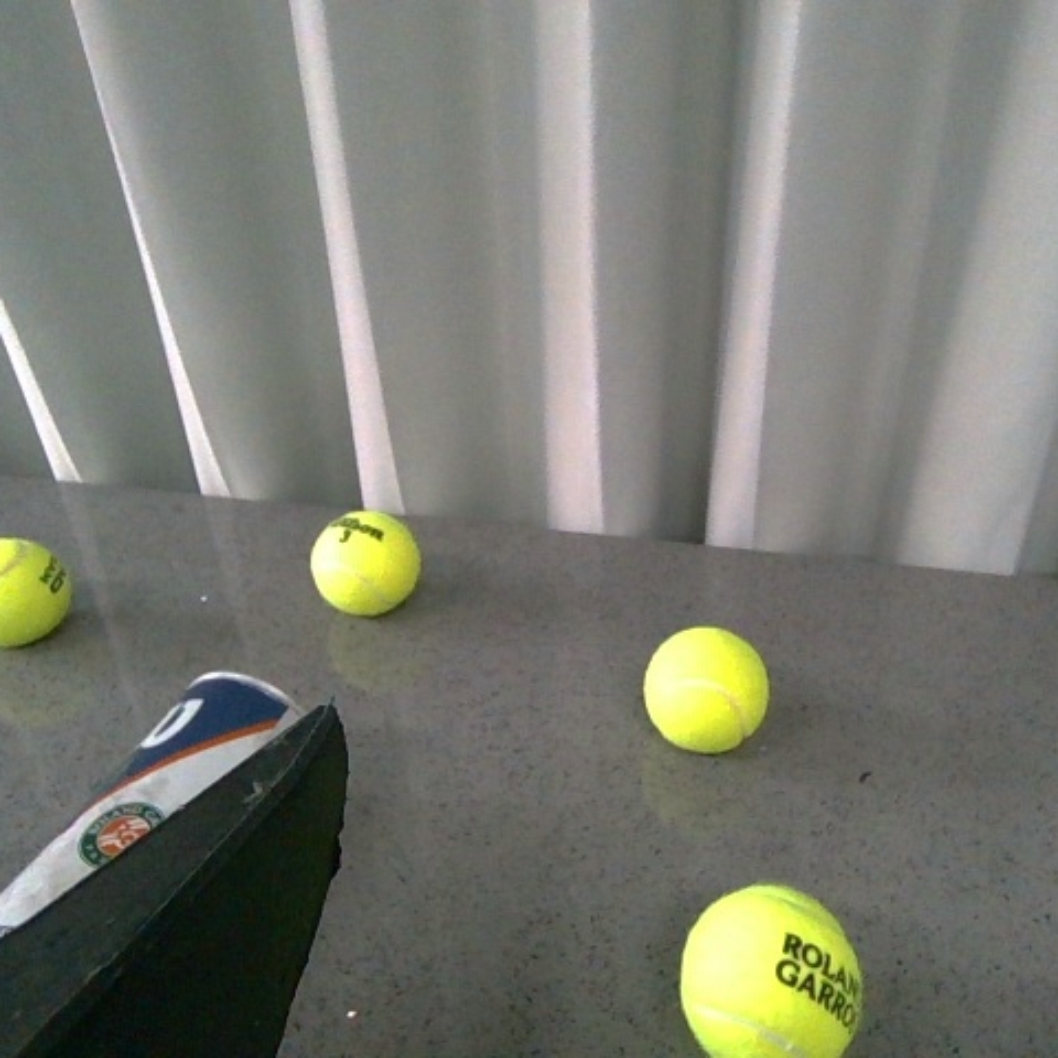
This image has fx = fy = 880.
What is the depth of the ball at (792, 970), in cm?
32.1
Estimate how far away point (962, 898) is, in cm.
41.0
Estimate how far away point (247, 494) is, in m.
0.743
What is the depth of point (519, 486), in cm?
72.4
